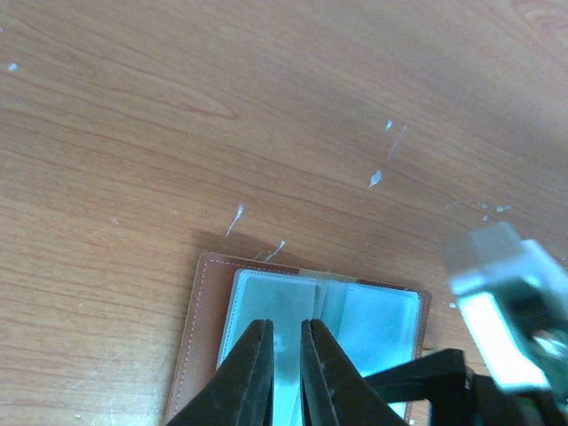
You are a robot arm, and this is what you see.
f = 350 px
(1) What is the depth value of the spot at [548, 186] in cm?
Solution: Roughly 28.5 centimeters from the viewpoint.
(2) What is the depth value of the spot at [360, 321] in cm?
Solution: Roughly 21.7 centimeters from the viewpoint.
(3) What is the depth value of the spot at [235, 28] in cm?
Solution: Roughly 20.1 centimeters from the viewpoint.
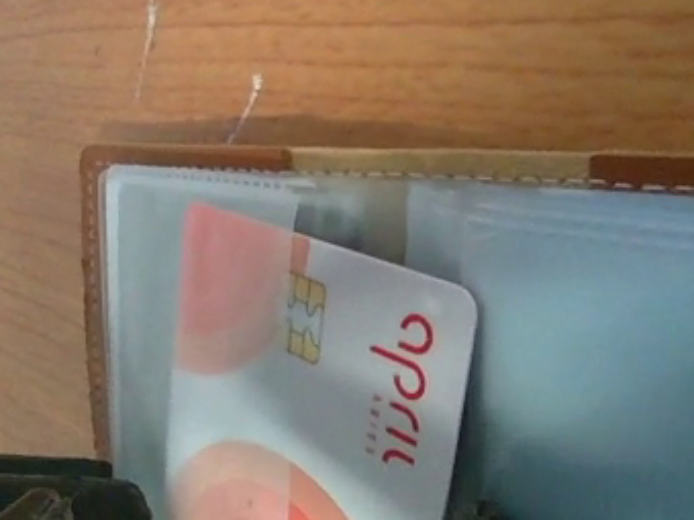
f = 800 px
(4) What is the depth value of the spot at [166, 514] in cm?
Solution: Roughly 13.2 centimeters from the viewpoint.
(5) What is the depth value of the spot at [378, 494] in cm?
Solution: Roughly 10.0 centimeters from the viewpoint.
(6) What is the depth value of the spot at [519, 209] in cm?
Solution: Roughly 8.6 centimeters from the viewpoint.
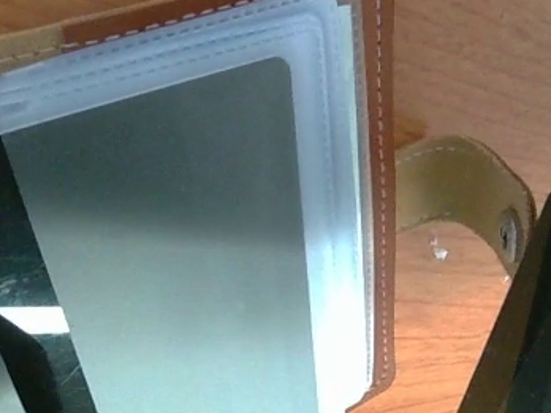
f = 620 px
(7) What is the depth value of the spot at [200, 170] in cm?
Solution: Roughly 9.5 centimeters from the viewpoint.
(8) What is the depth value of the spot at [70, 78] in cm?
Solution: Roughly 8.3 centimeters from the viewpoint.
(9) What is the depth value of the spot at [22, 8] in cm?
Solution: Roughly 8.7 centimeters from the viewpoint.
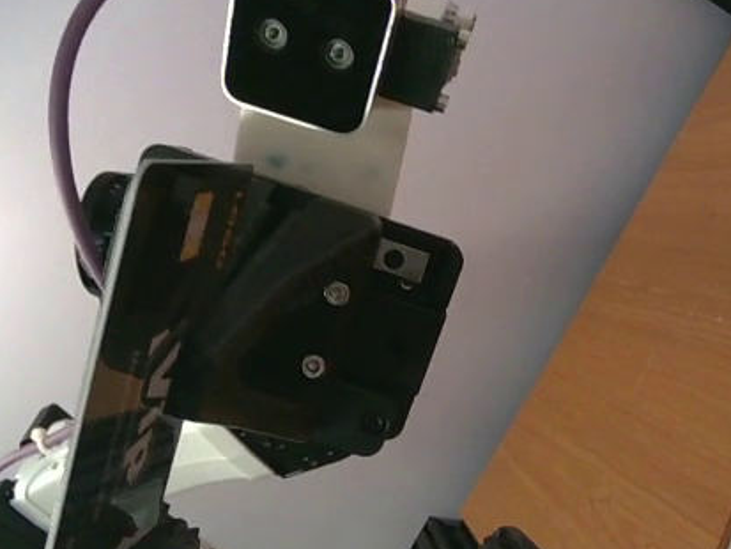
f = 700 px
(10) What is the depth value of the spot at [323, 365] in cm?
Solution: Roughly 18.5 centimeters from the viewpoint.
(11) What is the depth value of the spot at [549, 245] in cm?
Solution: Roughly 86.1 centimeters from the viewpoint.
(12) What is the depth value of the spot at [554, 227] in cm?
Solution: Roughly 85.9 centimeters from the viewpoint.
